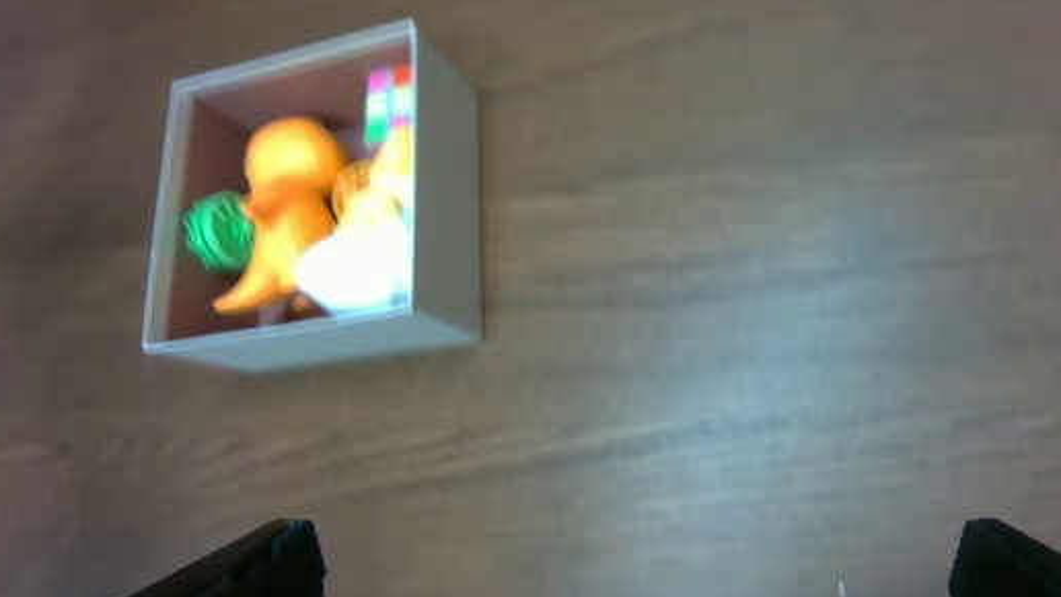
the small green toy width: 43 millimeters
